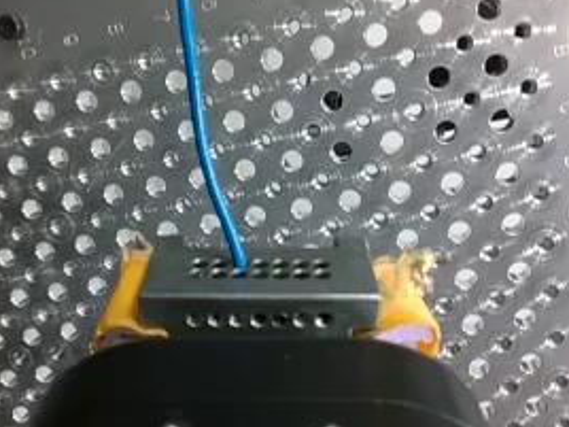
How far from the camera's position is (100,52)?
0.854 feet

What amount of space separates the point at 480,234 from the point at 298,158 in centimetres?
7.8

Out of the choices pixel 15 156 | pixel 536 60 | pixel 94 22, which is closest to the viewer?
pixel 536 60

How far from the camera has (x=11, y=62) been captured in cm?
26.7

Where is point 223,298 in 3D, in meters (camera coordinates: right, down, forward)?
(-0.011, 0.015, 0.113)

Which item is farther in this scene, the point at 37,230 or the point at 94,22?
the point at 37,230

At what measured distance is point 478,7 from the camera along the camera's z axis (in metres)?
0.236

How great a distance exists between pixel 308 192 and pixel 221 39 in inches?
2.74

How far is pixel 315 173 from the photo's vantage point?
0.851 feet

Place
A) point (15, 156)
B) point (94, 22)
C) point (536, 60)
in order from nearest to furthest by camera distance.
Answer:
point (536, 60) → point (94, 22) → point (15, 156)

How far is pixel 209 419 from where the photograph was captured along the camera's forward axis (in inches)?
2.90

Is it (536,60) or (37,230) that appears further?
(37,230)

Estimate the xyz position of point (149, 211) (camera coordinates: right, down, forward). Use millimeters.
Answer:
(-59, -1, 275)

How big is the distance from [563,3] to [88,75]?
0.600 ft

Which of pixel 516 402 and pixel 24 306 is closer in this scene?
pixel 516 402

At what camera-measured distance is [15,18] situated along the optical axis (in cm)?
25.9

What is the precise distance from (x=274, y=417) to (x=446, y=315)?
204 mm

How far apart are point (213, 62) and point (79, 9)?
2.31 inches

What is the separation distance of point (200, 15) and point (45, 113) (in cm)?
8.0

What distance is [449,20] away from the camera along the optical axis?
0.781 feet

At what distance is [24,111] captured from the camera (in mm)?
272

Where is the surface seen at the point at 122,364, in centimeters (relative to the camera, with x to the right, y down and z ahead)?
(-2.1, 2.0, 8.2)

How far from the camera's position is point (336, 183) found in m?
0.259
